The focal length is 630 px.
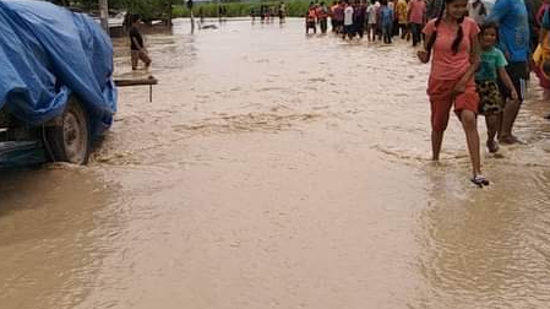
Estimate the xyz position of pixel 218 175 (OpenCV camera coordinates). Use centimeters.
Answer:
(-57, 21, 627)

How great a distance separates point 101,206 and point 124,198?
30 cm

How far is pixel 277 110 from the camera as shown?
9.97 meters

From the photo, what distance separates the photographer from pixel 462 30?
5.79 metres

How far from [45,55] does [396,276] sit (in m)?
4.01

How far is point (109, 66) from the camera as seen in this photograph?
8801mm

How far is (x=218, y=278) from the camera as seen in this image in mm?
3883

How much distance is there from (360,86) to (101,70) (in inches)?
225

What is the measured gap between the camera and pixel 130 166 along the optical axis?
6766 mm

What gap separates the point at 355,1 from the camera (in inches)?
1020

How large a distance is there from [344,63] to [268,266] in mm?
13109

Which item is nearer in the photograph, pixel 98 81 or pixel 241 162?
pixel 241 162

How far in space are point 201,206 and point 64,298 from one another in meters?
1.82

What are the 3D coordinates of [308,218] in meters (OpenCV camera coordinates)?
(0.25, 0.50, 4.95)

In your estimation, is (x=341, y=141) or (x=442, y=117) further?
(x=341, y=141)

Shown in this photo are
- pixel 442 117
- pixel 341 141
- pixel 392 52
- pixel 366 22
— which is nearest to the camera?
pixel 442 117

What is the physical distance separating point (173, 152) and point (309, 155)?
1.62 m

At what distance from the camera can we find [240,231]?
470 cm

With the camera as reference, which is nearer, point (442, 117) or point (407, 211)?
point (407, 211)

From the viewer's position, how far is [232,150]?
24.3ft

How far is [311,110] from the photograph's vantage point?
32.5 feet

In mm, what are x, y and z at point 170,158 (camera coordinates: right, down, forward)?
(-1185, 49, 7083)

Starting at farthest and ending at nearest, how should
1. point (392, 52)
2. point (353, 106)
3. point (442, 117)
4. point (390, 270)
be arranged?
point (392, 52) → point (353, 106) → point (442, 117) → point (390, 270)
